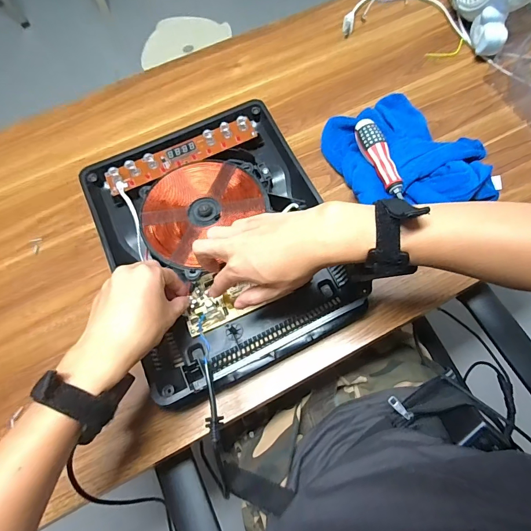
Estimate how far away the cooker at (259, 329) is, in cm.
46.7
